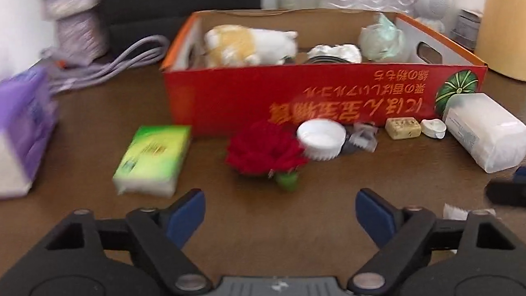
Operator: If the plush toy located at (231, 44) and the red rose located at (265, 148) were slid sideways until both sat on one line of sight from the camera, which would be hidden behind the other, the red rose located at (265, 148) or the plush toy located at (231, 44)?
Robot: The plush toy.
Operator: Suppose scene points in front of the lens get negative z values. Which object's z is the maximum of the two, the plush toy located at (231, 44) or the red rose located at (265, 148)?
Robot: The red rose.
